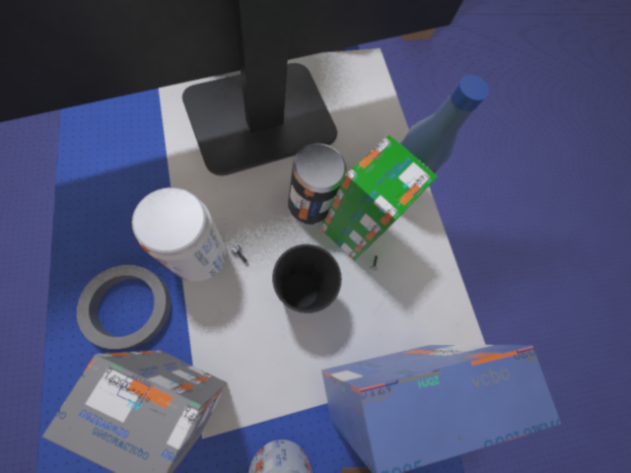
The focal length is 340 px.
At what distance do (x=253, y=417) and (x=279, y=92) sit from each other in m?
0.431

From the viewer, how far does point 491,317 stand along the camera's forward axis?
1258 mm

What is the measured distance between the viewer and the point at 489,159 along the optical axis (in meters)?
1.480

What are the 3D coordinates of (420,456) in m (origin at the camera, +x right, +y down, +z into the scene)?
(0.079, 0.165, 0.251)

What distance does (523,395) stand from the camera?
0.275 meters

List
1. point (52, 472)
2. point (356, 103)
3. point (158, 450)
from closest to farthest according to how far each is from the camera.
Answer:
point (158, 450), point (52, 472), point (356, 103)

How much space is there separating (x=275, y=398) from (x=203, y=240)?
0.748ft

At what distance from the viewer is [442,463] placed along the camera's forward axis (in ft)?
1.414

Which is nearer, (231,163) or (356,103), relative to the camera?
(231,163)

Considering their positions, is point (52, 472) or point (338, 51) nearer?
point (52, 472)

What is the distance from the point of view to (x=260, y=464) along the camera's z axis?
0.349m

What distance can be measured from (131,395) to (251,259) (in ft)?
0.794

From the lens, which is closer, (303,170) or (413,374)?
(413,374)

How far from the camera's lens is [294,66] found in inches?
22.86

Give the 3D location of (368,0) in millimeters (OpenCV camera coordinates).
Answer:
(65, -293, 416)

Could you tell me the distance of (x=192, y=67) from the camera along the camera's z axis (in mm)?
407

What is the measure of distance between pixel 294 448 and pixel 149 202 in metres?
0.316

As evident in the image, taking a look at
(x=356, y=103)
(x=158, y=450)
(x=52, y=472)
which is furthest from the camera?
(x=356, y=103)

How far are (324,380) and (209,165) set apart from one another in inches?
13.65

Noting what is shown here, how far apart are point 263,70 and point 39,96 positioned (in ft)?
0.812

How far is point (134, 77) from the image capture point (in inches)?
15.30

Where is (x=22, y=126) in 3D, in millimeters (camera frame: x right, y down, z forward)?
(-1089, -408, 1246)

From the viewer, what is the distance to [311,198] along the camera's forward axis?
1.358ft
